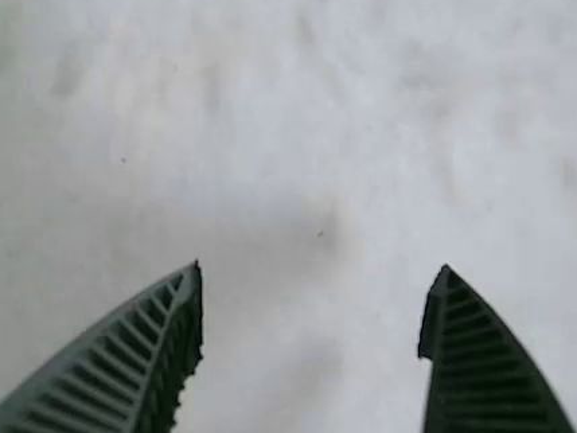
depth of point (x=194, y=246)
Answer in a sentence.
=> Its depth is about 0.14 m.
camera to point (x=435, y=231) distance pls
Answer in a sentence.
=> That's 0.14 m.
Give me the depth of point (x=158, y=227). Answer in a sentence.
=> The depth is 0.14 m.
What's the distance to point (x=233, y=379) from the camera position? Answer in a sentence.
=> Point (x=233, y=379) sits about 0.14 m away.
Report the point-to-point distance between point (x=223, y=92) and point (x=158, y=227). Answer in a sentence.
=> That's roughly 0.04 m.
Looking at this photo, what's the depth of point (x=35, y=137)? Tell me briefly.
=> Roughly 0.15 m.
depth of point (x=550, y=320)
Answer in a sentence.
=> I'd estimate 0.14 m.
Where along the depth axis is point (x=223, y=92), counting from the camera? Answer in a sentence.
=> The depth is 0.14 m.
